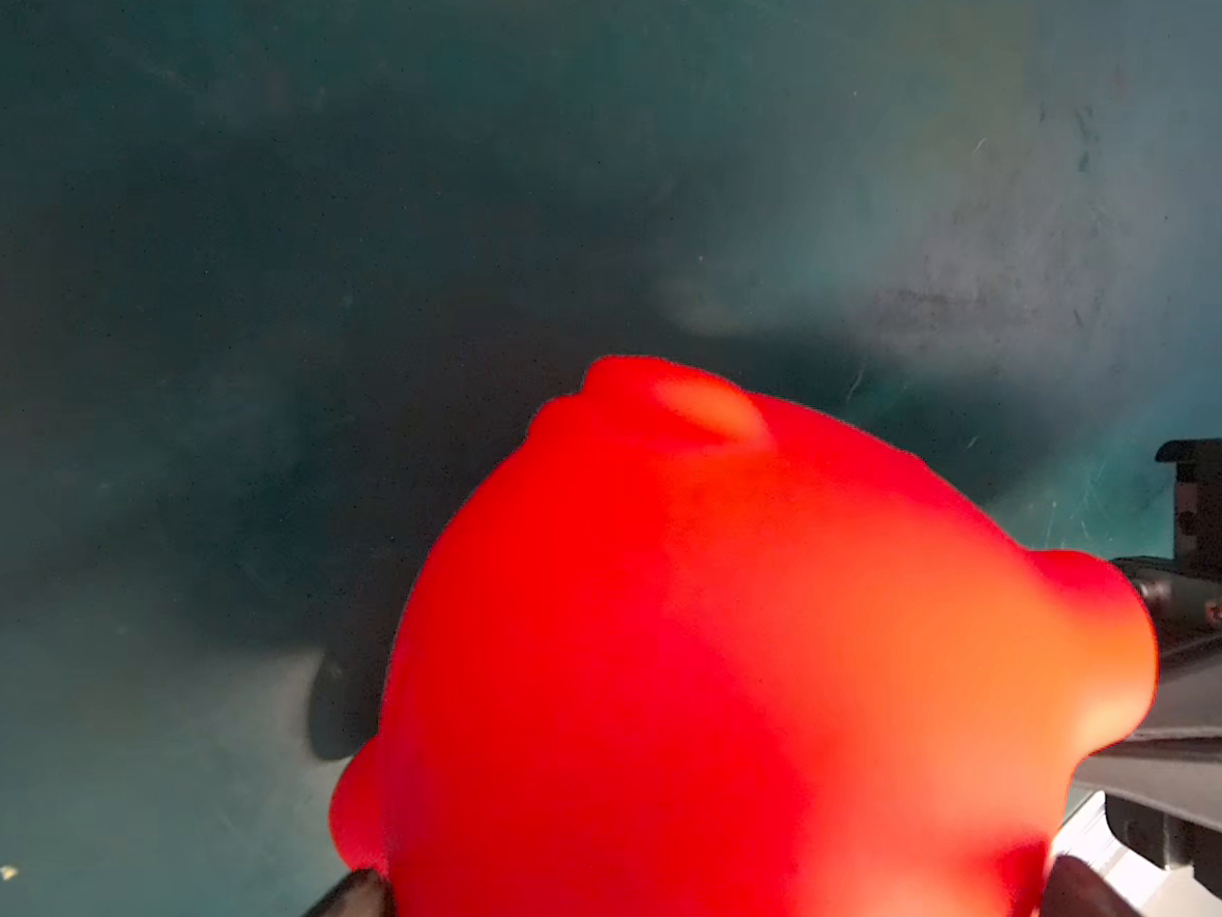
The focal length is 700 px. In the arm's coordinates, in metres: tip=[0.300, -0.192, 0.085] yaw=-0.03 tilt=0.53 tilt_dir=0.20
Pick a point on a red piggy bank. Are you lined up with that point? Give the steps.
Red piggy bank: pixel (755, 701)
Spot straight below the gripper: (714, 844)
Gap right in the picture ≈ 0.002 m
Gap up in the picture ≈ 0.025 m
Picture right, in the arm's axes = (cos(yaw), sin(yaw)) = (cos(-0.03), sin(-0.03)) = (1.000, -0.030)
Picture up, in the arm's axes = (-sin(yaw), cos(yaw)) = (0.030, 1.000)
Move = gap right * picture right + gap up * picture up = 0.002 * (1.000, -0.030) + 0.025 * (0.030, 1.000) = (0.003, 0.025) m
Target = tip + move = (0.300, -0.192) + (0.003, 0.025) = (0.303, -0.167) m
Length of the move = sqrt(0.003^2 + 0.025^2) = 0.025 m
Lined up (within 0.02 m)? 0.025 >= 0.02, so no
